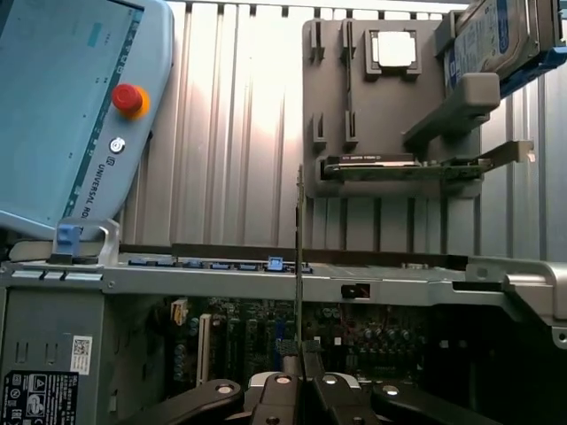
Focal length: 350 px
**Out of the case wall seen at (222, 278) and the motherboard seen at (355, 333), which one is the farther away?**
the motherboard

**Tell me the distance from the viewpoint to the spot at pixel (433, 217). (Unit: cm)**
41.2 cm

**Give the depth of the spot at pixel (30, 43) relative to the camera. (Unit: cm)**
39.0 cm

